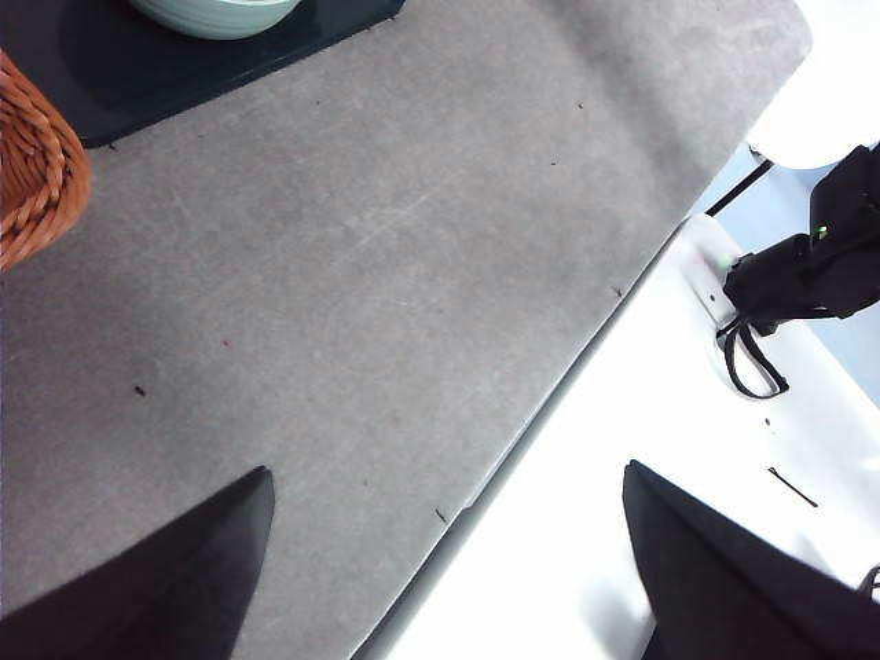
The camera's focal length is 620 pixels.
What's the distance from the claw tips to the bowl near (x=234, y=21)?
Approx. 0.289 m.
